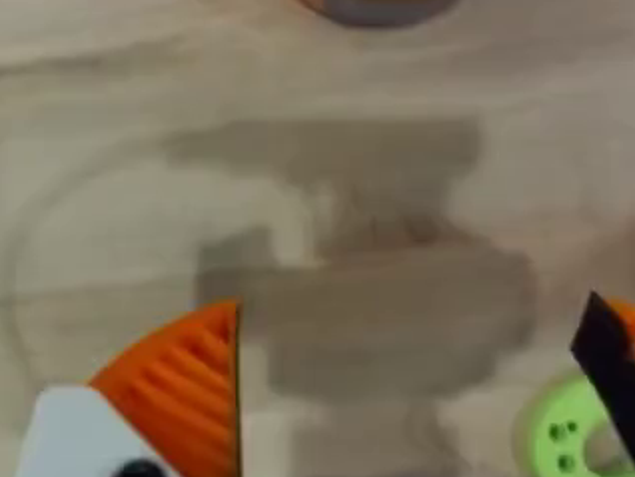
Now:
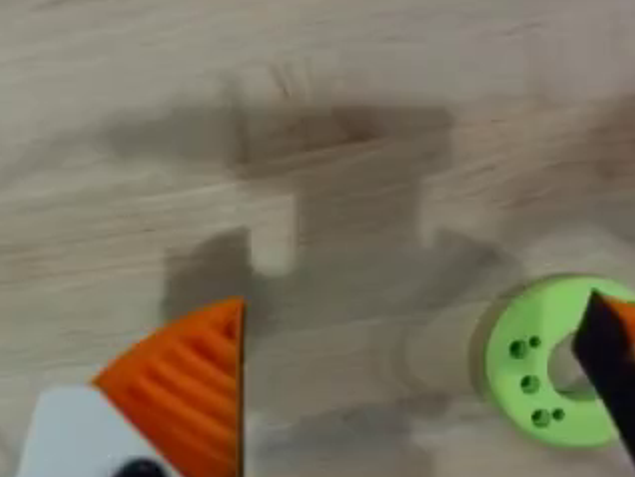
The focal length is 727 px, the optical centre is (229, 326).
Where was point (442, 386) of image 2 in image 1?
[482, 460]
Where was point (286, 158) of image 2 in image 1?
[355, 254]
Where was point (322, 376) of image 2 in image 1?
[376, 446]
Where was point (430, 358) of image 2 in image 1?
[475, 436]
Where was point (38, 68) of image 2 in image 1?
[144, 167]
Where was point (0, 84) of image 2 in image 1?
[110, 179]
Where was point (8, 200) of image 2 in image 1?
[111, 278]
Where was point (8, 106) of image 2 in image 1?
[116, 198]
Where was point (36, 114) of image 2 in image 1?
[139, 206]
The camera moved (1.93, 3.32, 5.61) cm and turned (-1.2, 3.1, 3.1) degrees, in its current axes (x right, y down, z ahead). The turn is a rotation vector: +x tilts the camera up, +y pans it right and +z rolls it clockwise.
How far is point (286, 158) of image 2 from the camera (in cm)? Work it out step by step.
Same point in image 1: (355, 254)
Lens distortion: small
Corrected for the turn = (355, 254) rotated by (1.2, -3.1, -3.1) degrees = (311, 234)
Parallax in y = 234 − 158 = 76 px
Pixels from centre = 234 − 326 = -92 px
Depth = (focal length × move down − pixels from centre × move ahead) / parallax = (727 × 3.32 − (-92) × 5.61) / 76 = (2413.64 − (-516.12)) / 76 = 2929.76 / 76 = 38.5 cm
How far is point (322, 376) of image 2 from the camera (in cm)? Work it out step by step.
Same point in image 1: (376, 446)
Lens distortion: small
Corrected for the turn = (376, 446) rotated by (1.2, -3.1, -3.1) degrees = (341, 422)
Parallax in y = 422 − 376 = 46 px
Pixels from centre = 422 − 326 = 96 px
Depth = (focal length × move down − pixels from centre × move ahead) / parallax = (727 × 3.32 − 96 × 5.61) / 46 = (2413.64 − 538.56) / 46 = 1875.08 / 46 = 40.8 cm
